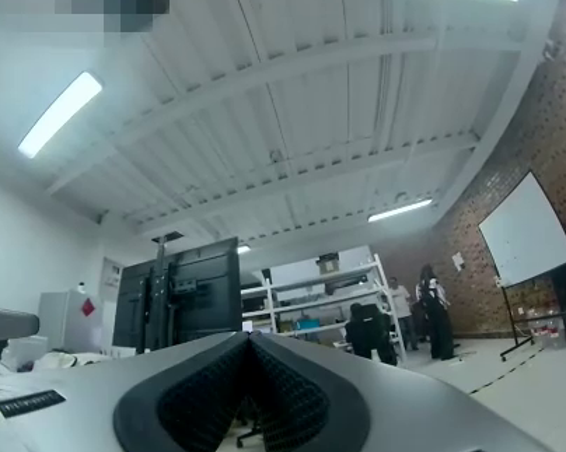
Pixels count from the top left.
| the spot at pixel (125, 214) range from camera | 284 cm |
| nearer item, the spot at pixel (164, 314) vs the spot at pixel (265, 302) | the spot at pixel (164, 314) |
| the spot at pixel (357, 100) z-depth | 202 cm |
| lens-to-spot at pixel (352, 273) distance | 386 cm |
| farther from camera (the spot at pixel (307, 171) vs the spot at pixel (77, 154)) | the spot at pixel (307, 171) |
